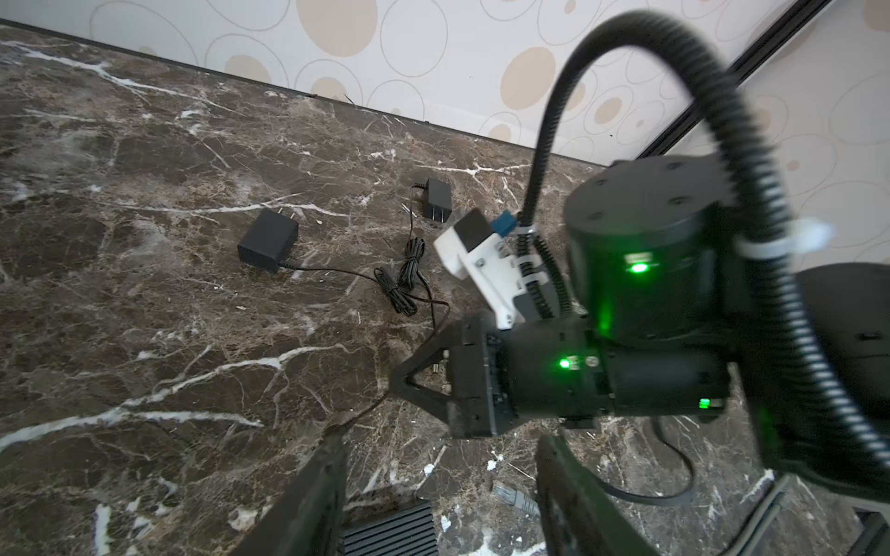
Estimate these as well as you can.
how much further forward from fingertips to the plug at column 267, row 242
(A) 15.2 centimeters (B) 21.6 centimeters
B
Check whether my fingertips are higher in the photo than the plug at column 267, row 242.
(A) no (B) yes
A
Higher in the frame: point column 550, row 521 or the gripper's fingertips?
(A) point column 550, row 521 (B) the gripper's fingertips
B
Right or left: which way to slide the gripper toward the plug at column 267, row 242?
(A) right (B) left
B
